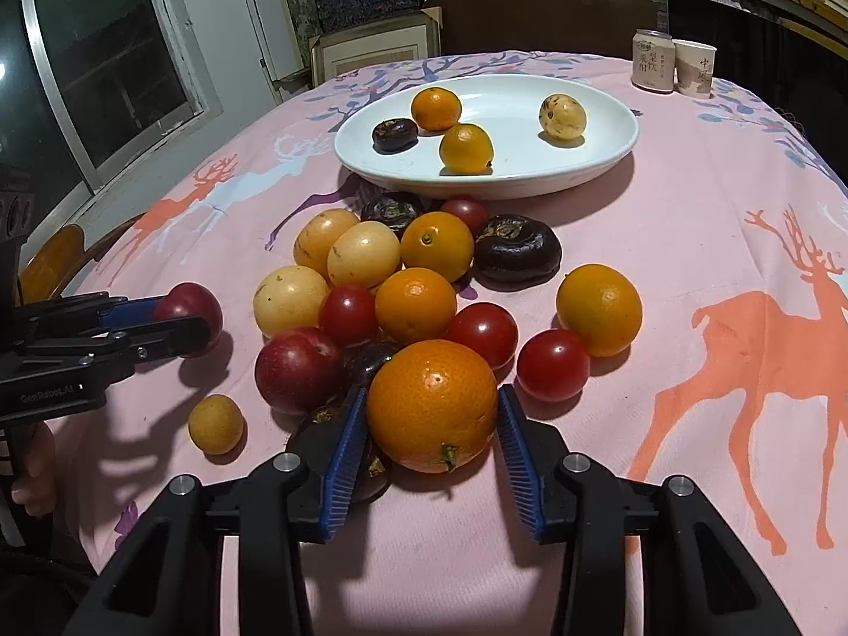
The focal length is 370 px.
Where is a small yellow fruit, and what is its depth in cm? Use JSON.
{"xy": [215, 424], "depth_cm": 13.1}
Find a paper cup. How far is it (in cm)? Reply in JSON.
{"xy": [693, 68], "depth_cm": 33.0}
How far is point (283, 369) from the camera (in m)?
0.132
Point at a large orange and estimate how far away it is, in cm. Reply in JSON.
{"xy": [433, 405], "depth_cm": 10.4}
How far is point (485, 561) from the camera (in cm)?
9.8
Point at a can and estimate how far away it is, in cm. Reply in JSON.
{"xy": [654, 59], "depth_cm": 34.6}
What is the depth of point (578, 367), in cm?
12.4
